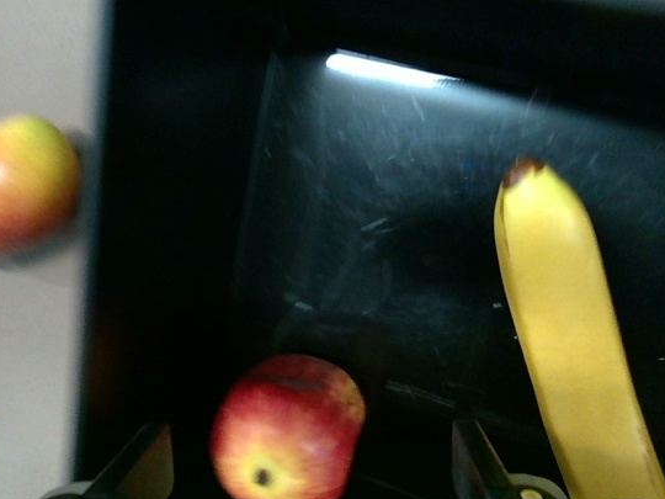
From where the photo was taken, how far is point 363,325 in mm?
249

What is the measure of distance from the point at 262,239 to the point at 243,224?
13mm

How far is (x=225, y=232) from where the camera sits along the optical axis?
24.2 centimetres

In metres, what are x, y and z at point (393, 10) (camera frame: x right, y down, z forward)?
(0.021, -0.082, 0.162)

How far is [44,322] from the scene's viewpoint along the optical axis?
31.6 centimetres

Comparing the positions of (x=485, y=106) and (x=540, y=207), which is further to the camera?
(x=485, y=106)

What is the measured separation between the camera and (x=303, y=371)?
0.233 m

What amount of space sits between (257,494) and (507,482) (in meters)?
0.131

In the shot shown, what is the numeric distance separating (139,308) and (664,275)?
225 mm

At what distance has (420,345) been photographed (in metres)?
0.243

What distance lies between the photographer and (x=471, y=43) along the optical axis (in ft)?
0.581

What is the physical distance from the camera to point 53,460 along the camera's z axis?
1.127 ft

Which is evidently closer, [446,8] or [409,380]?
[446,8]

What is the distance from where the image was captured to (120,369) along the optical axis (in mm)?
195

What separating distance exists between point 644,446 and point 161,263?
0.705 feet

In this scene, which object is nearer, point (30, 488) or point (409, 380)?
point (409, 380)

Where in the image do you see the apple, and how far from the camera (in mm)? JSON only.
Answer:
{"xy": [288, 435], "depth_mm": 204}

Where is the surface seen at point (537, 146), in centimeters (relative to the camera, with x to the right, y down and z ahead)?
(9.0, -4.5, 20.7)
